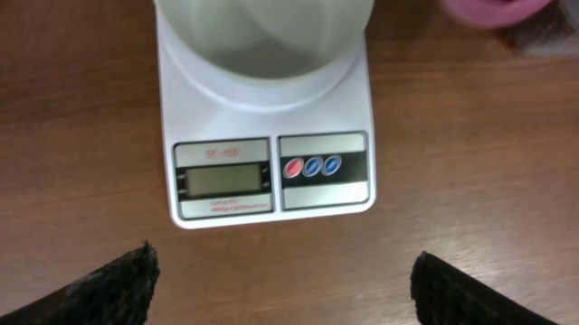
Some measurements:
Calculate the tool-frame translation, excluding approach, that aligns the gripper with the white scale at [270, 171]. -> 13 mm to the left; 29 mm down
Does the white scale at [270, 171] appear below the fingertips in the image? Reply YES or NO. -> NO
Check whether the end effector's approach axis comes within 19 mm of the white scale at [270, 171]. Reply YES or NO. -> NO
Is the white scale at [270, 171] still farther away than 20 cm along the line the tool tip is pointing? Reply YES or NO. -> NO
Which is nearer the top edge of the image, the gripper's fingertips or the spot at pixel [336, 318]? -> the gripper's fingertips
